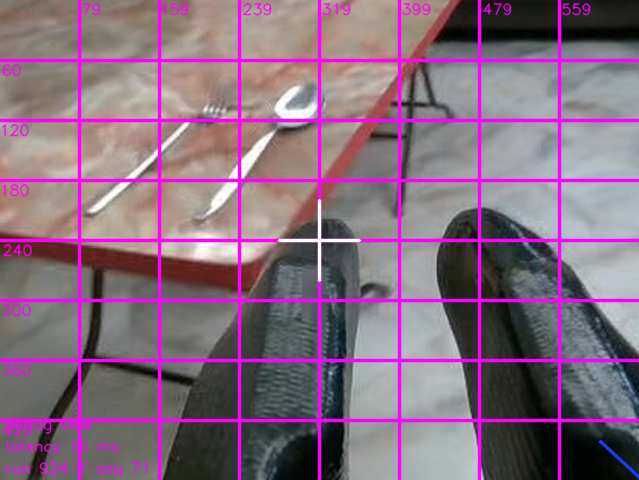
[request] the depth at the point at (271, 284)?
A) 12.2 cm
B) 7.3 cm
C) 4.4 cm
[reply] B) 7.3 cm
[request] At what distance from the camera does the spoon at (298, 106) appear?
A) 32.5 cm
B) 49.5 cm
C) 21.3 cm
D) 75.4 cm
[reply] B) 49.5 cm
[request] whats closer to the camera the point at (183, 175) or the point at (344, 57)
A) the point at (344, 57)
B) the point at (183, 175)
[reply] B) the point at (183, 175)
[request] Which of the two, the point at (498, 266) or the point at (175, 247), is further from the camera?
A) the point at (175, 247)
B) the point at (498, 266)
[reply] A) the point at (175, 247)
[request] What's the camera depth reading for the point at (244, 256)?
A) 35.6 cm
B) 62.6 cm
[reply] A) 35.6 cm
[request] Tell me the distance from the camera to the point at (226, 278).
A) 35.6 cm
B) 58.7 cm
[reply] A) 35.6 cm
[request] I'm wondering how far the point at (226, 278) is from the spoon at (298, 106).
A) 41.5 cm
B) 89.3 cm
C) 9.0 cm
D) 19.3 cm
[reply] D) 19.3 cm
